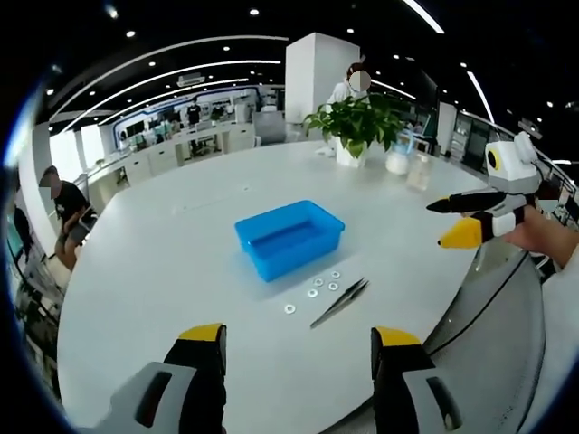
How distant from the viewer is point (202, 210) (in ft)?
1.59

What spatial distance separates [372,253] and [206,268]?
31.8 cm

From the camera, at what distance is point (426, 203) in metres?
0.54

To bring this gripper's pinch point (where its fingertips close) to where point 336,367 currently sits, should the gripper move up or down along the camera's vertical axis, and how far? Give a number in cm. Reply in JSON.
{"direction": "down", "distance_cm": 10.8}

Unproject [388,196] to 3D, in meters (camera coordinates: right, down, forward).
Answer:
(0.277, -0.121, 0.558)

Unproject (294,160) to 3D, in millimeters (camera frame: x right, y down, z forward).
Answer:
(-30, -333, 817)

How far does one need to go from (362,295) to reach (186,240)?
15.03 inches

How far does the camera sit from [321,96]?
2.37 m

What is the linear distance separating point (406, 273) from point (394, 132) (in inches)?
22.72

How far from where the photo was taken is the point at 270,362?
0.665 feet

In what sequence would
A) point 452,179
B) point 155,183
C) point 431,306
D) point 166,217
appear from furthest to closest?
point 452,179
point 155,183
point 166,217
point 431,306

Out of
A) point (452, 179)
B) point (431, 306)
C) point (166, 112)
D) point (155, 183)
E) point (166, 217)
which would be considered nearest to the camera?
point (431, 306)

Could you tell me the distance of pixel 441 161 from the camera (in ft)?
3.77

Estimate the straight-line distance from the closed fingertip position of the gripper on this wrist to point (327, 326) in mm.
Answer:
150

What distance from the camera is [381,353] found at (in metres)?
0.08

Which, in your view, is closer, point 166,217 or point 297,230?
point 297,230

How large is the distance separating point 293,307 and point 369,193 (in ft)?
1.48

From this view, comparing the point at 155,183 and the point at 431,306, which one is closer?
the point at 431,306

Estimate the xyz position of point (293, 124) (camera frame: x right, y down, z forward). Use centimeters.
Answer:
(-11.5, -164.1, 251.8)

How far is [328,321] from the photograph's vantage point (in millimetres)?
252

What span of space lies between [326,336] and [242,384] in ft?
0.42

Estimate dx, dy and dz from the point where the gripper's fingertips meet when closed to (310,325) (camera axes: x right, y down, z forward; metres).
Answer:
(0.010, 0.068, 0.130)

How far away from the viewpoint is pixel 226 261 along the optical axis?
1.109 feet

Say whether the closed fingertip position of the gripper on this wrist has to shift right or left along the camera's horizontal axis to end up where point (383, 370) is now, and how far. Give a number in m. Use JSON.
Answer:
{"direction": "right", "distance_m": 0.035}

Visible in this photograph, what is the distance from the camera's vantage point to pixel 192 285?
0.954 feet

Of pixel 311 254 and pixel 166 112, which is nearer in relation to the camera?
pixel 311 254

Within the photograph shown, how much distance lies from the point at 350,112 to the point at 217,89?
4663 millimetres
